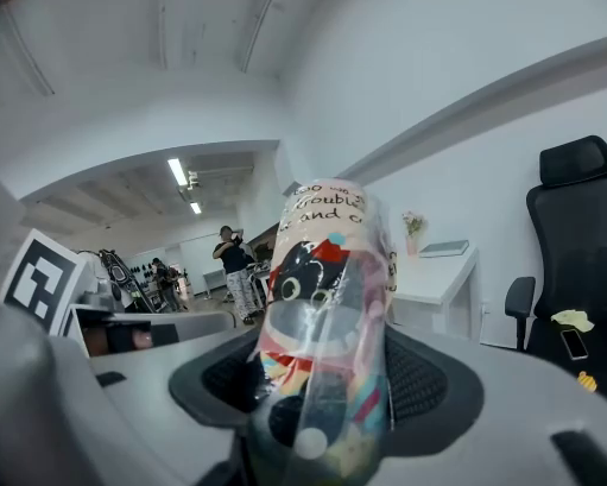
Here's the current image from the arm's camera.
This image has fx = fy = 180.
- closest to cam between the spot at pixel 303,82 and the sleeve at 323,332? Tell me briefly.
- The sleeve at 323,332 is in front.
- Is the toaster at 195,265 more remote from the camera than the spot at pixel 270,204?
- I can't see the toaster here.
- What is the distance between the camera and the spot at pixel 274,87? Tell me briefly.
- I'd estimate 5.6 ft.
